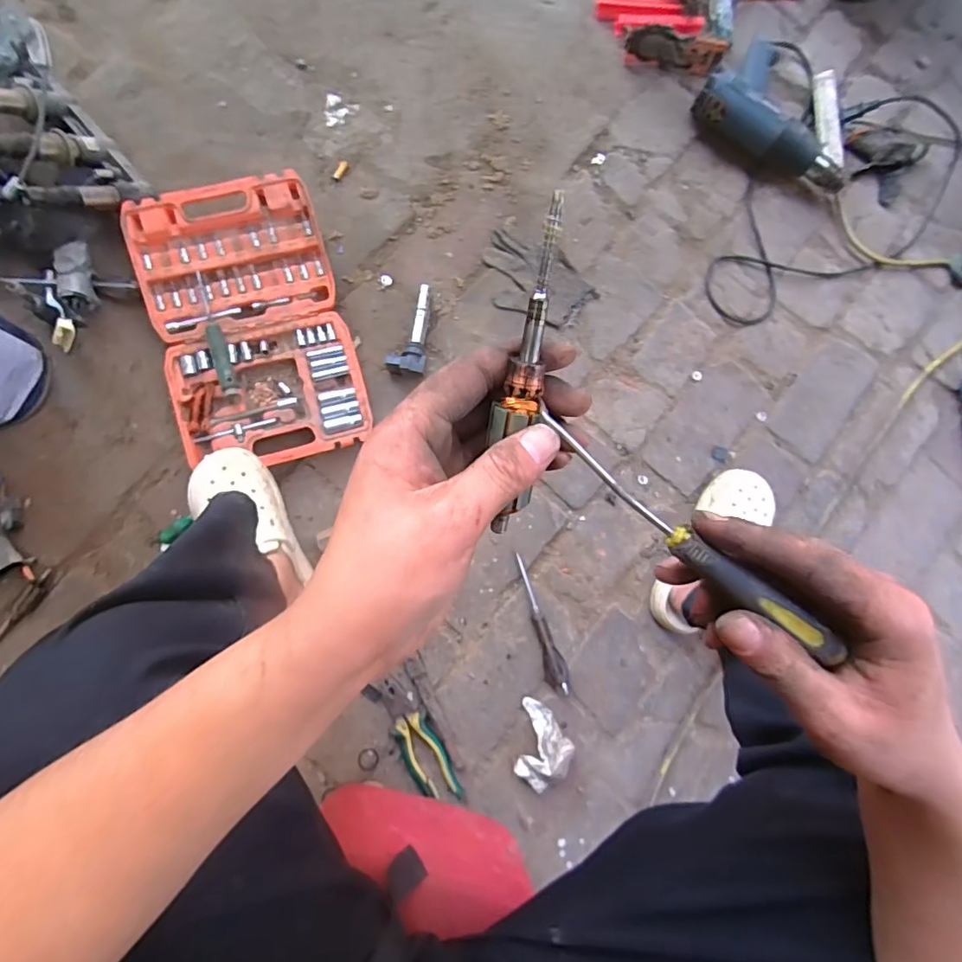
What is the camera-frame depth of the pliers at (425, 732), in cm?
72.3
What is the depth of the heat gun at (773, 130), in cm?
88.5
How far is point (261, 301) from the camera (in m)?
0.71
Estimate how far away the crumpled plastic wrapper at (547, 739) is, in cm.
73.4
